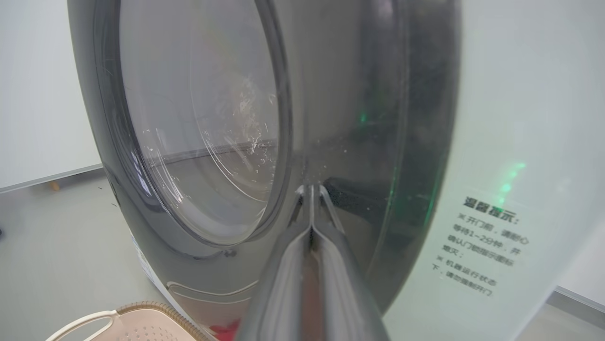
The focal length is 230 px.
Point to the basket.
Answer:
(127, 318)

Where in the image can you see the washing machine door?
[359,118]

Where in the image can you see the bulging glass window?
(199, 133)

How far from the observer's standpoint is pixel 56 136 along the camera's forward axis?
78.4 centimetres
